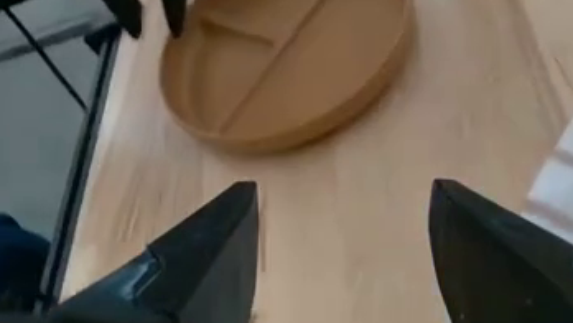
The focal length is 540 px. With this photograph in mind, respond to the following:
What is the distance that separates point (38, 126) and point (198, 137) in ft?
5.29

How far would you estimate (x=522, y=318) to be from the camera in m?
0.07

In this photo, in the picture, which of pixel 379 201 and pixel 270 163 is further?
pixel 270 163

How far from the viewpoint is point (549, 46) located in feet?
0.94

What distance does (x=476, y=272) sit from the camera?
0.09m

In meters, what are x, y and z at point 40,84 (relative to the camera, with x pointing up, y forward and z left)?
(0.274, 1.897, 0.877)

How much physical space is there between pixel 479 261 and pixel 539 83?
0.744ft

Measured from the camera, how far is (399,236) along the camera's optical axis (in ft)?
0.87

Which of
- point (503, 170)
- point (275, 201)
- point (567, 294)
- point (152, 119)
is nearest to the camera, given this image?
point (567, 294)

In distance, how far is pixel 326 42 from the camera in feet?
1.16

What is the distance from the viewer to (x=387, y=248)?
265 mm

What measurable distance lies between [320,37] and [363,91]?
75 mm

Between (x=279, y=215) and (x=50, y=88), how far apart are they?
5.838 feet

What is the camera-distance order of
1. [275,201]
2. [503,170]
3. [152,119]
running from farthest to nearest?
[152,119]
[275,201]
[503,170]

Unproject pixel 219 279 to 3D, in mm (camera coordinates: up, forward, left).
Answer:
(-16, 72, 9)

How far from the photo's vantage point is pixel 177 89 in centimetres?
37.9

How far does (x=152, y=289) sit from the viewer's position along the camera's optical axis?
0.06 m

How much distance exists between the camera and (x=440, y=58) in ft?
1.03

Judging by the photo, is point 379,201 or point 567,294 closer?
point 567,294

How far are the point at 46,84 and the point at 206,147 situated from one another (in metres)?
1.73

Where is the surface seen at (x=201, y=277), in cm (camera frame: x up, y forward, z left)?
(-1.4, 6.6, 1.0)

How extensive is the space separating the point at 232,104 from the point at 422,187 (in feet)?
0.46

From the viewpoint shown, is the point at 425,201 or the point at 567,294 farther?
the point at 425,201
